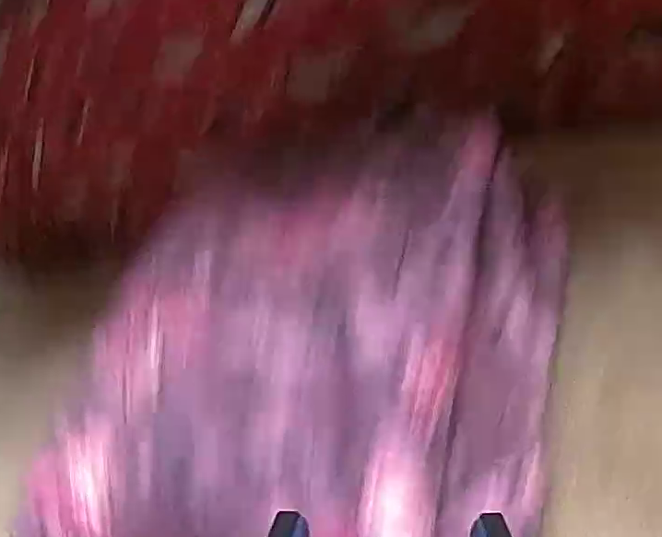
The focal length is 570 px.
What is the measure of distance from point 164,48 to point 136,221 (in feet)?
0.601

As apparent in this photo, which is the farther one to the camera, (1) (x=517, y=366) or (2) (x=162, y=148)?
(2) (x=162, y=148)

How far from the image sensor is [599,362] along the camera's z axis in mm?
150

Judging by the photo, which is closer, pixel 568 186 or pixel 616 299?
pixel 616 299

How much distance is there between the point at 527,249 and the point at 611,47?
0.523 feet

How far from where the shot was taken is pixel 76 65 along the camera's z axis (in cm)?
40.2

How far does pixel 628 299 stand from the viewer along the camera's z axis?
0.530 feet

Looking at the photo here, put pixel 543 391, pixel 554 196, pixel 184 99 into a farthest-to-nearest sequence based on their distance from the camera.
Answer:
1. pixel 184 99
2. pixel 554 196
3. pixel 543 391

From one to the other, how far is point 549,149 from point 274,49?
0.186 metres

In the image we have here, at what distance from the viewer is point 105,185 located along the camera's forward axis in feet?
1.584

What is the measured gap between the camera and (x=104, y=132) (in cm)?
44.0

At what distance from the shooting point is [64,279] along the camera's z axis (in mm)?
501

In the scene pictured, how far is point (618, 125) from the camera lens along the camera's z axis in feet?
0.793

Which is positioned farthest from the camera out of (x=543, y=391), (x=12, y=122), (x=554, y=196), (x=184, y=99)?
(x=12, y=122)

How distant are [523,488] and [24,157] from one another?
1.756ft

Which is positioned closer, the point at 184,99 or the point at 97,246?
the point at 184,99

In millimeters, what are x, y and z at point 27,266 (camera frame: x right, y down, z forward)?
(-361, -17, 611)

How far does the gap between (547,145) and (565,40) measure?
0.242ft

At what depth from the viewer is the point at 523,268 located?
184mm

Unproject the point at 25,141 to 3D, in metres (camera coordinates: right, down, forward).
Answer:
(-0.290, -0.133, 0.479)

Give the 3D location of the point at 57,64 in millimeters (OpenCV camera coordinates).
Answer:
(-221, -175, 405)

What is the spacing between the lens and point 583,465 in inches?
5.08

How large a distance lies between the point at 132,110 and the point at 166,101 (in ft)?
0.117
